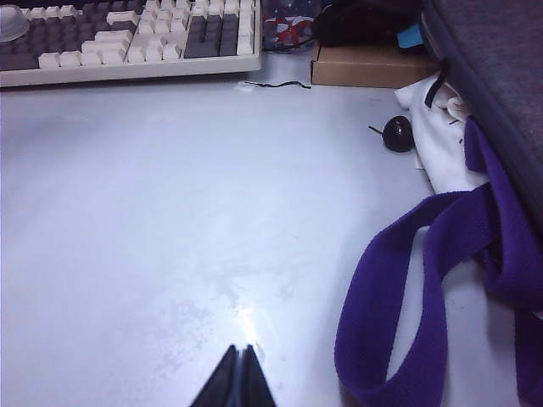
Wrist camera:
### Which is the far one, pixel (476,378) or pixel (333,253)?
pixel (333,253)

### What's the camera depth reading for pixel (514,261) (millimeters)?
191

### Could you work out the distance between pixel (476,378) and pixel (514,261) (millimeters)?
70

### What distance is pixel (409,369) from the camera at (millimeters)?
169

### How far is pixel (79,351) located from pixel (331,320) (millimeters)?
149

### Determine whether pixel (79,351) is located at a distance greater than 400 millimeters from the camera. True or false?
false

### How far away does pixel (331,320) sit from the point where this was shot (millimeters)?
235

